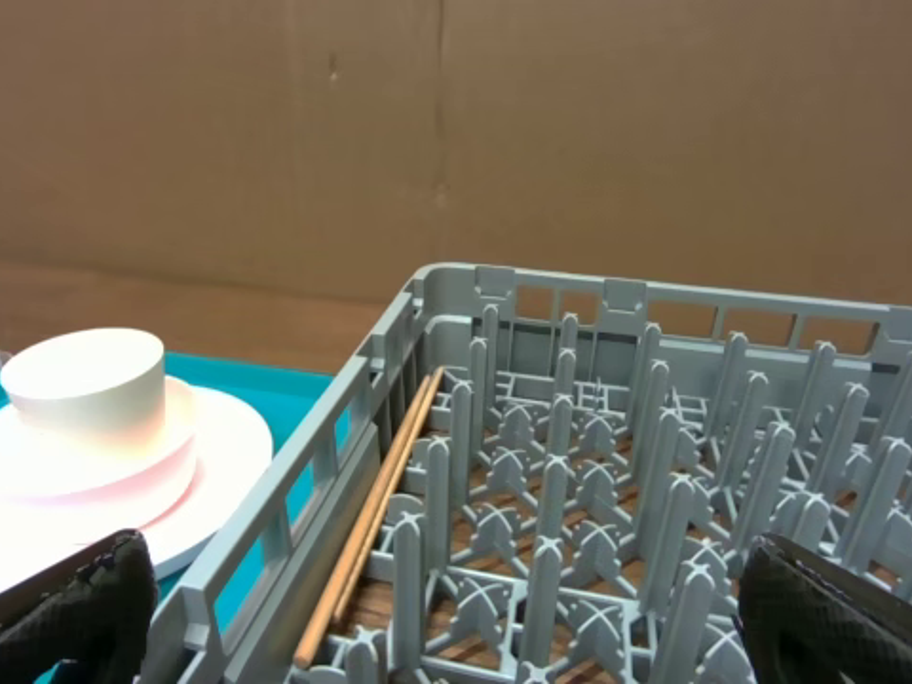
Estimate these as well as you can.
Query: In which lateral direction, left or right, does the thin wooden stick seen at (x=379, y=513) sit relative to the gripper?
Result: Left.
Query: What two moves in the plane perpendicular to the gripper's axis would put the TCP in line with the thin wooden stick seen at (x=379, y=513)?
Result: Left by 1.4 inches; down by 5.7 inches.
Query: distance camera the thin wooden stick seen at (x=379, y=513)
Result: About 12.6 inches.
